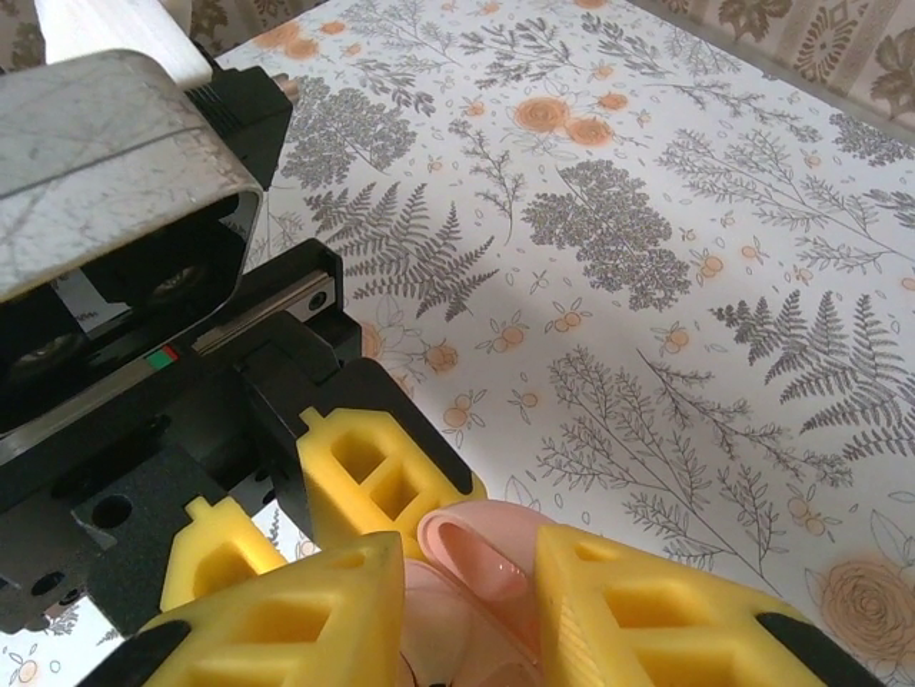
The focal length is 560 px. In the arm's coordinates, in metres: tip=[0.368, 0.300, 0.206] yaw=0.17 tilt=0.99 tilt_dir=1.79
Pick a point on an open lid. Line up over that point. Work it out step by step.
Open lid: pixel (493, 551)
Going straight down, the gripper lands at: (472, 565)
Gap right in the picture ≈ 0.003 m
Gap up in the picture ≈ 0.001 m
Picture right, in the arm's axes = (cos(yaw), sin(yaw)) = (cos(0.17), sin(0.17)) = (0.986, 0.169)
Picture up, in the arm's axes = (-sin(yaw), cos(yaw)) = (-0.169, 0.986)
Move = gap right × picture right + gap up × picture up = 0.003 × (0.986, 0.169) + 0.001 × (-0.169, 0.986) = (0.003, 0.001) m
Target = tip + move = (0.368, 0.300) + (0.003, 0.001) = (0.371, 0.301) m
Length of the move = √(0.003² + 0.001²) = 0.003 m
Lined up before the move (within 0.02 m)? 0.003 < 0.02, so yes
